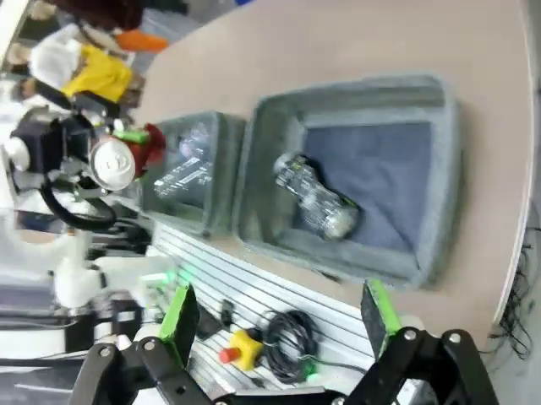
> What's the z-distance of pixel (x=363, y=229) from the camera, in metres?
0.388
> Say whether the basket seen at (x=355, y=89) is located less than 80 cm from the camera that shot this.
Yes
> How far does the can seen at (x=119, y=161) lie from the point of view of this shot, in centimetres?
27.6
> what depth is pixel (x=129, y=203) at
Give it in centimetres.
80.2
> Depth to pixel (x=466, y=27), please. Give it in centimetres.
29.6
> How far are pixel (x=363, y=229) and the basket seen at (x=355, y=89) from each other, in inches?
7.0
